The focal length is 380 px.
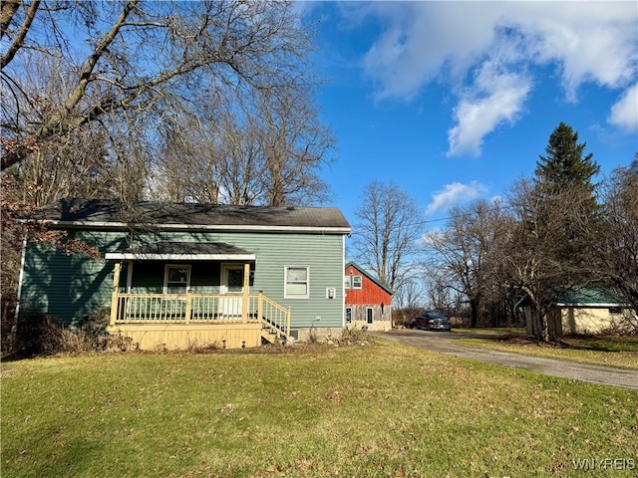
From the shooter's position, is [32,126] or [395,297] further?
[395,297]

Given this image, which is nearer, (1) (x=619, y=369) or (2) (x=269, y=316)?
(1) (x=619, y=369)

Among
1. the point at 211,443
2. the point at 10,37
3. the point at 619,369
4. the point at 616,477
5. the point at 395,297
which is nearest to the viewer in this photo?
the point at 616,477

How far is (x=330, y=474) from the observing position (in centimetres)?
405

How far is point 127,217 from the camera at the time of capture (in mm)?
10898

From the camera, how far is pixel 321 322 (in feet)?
45.4

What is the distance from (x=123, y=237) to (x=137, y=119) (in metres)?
5.08

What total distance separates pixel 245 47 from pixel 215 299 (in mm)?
7993

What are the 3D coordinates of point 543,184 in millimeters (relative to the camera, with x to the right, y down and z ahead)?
(12085, -2921, 20516)

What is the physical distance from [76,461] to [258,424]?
7.06 feet

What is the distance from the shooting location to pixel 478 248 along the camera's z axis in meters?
34.1

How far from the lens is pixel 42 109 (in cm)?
903

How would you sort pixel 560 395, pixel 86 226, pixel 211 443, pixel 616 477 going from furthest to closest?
pixel 86 226 → pixel 560 395 → pixel 211 443 → pixel 616 477

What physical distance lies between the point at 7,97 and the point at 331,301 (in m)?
10.9

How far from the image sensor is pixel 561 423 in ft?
17.4

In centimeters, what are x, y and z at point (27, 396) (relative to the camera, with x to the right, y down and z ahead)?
(-493, 267, 645)

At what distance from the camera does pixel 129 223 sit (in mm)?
11016

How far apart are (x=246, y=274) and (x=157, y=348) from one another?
11.0ft

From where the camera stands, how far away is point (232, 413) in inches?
225

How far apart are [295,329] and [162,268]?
5106 mm

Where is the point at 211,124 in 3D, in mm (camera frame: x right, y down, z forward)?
(-3032, -3229, 10797)

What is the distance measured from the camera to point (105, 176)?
1110 centimetres

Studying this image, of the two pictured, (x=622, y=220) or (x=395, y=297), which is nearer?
(x=622, y=220)
